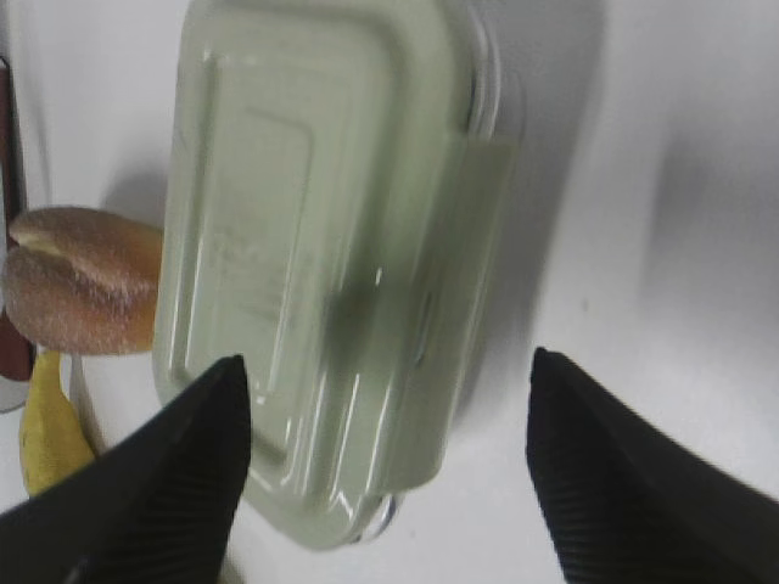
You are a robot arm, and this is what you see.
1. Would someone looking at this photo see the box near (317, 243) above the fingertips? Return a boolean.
True.
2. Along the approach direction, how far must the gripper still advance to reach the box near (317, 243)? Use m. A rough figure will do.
0.04 m along the approach axis.
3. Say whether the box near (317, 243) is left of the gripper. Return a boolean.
True
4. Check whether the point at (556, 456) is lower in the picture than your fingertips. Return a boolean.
True.
